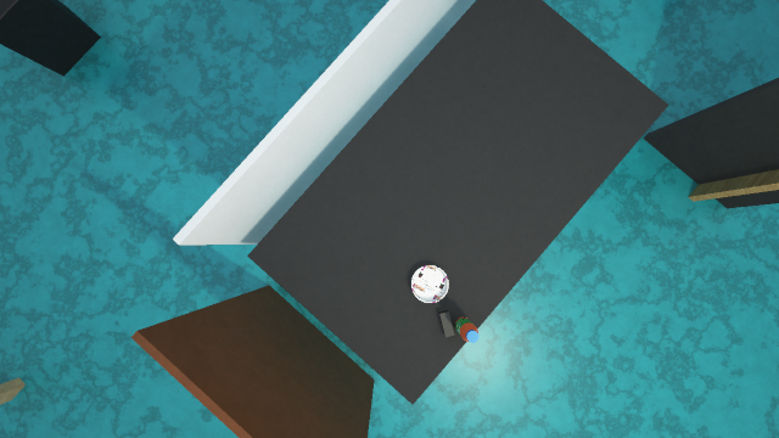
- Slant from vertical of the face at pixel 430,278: 90°
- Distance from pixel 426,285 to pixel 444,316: 101 millimetres
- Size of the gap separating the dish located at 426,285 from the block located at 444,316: 33 millimetres
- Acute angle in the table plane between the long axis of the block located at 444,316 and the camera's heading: 11°
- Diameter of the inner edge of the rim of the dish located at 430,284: 100 millimetres
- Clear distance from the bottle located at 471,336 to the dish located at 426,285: 76 millimetres
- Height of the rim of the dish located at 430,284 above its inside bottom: 20 millimetres
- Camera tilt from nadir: 3°
